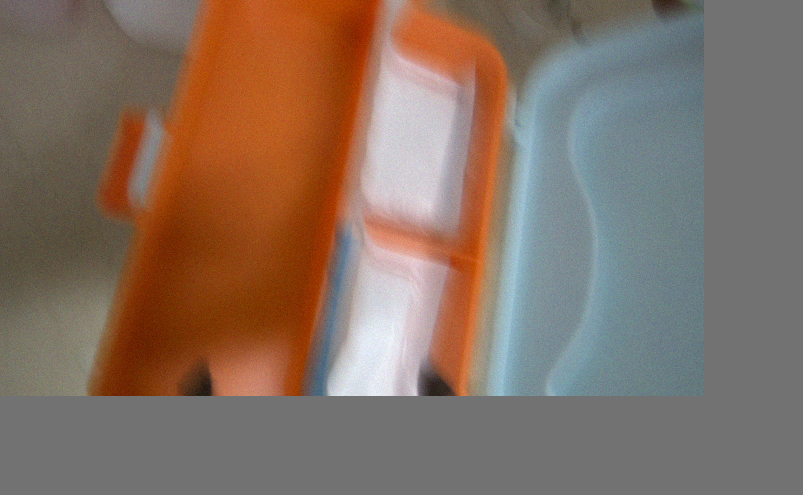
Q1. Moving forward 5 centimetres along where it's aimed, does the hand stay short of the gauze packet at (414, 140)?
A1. yes

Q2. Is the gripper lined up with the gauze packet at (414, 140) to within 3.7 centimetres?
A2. no

